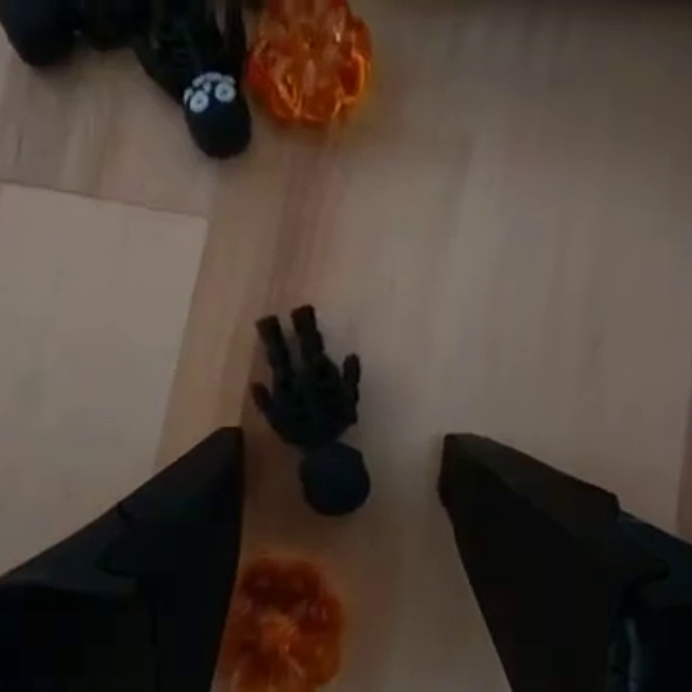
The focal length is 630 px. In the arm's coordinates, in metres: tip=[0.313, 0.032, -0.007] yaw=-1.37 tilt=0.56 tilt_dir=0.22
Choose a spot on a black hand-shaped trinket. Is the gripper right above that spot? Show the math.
Black hand-shaped trinket: at (314, 400)
Where the gripper would land: (361, 460)
Error right in the image ≈ -0.008 m
Error up in the image ≈ 0.010 m
Image right, in the arm's axes = (cos(yaw), sin(yaw)) = (cos(-1.37), sin(-1.37)) = (0.199, -0.980)
Image up, in the arm's axes = (-sin(yaw), cos(yaw)) = (0.980, 0.199)
Move = error right · image right + error up · image up = -0.008 · (0.199, -0.980) + 0.010 · (0.980, 0.199) = (0.008, 0.010) m
Target = tip + move = (0.313, 0.032) + (0.008, 0.010) = (0.321, 0.042) m
Distance to move = √(0.008² + 0.010²) = 0.013 m
Lined up (within 0.02 m)? 0.013 < 0.02, so yes
